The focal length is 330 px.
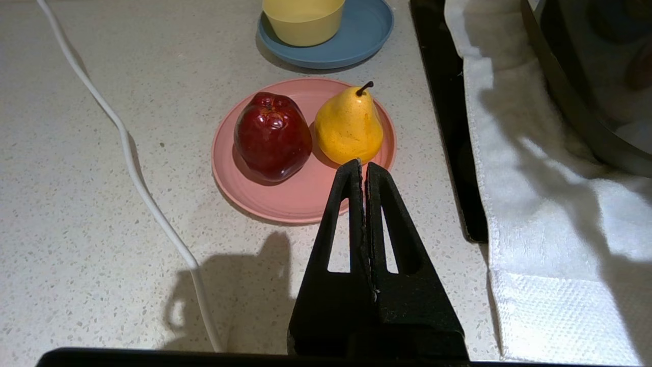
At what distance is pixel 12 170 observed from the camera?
0.35 metres

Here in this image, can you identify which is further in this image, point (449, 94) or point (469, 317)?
point (449, 94)

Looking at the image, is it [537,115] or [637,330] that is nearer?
[637,330]

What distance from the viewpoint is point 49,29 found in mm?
491

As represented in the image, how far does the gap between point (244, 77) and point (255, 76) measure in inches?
0.58

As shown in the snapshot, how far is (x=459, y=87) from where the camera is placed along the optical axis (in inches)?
16.51

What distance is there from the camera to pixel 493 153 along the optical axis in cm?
35.7

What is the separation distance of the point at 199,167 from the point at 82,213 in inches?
4.69

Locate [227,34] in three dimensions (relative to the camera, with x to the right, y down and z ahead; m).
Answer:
(-0.147, -0.229, 0.490)

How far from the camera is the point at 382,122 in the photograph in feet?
1.24

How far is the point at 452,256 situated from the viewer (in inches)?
11.86

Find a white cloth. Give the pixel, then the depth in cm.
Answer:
(534, 245), 29.4 cm

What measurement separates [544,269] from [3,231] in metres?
0.50

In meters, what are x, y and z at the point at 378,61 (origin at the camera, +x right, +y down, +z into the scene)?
(0.072, -0.175, 0.457)

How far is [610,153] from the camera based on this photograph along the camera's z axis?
311mm

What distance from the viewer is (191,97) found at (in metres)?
0.41

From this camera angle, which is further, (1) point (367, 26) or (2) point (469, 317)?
(1) point (367, 26)

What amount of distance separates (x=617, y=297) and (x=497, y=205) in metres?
0.12
